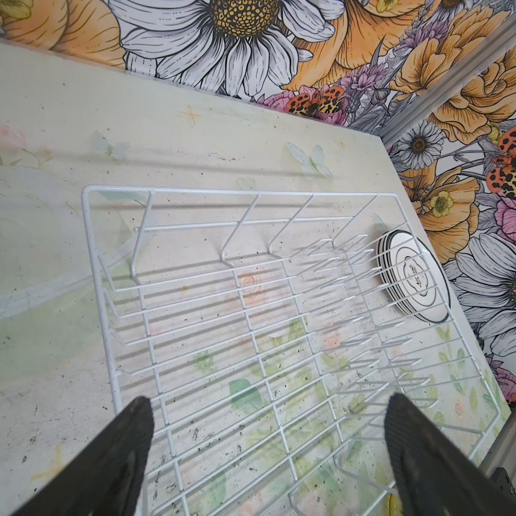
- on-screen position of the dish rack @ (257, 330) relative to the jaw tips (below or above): above
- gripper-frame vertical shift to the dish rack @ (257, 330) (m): down by 0.147
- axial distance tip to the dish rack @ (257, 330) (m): 0.205
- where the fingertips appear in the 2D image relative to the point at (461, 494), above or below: above
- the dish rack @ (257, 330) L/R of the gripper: left
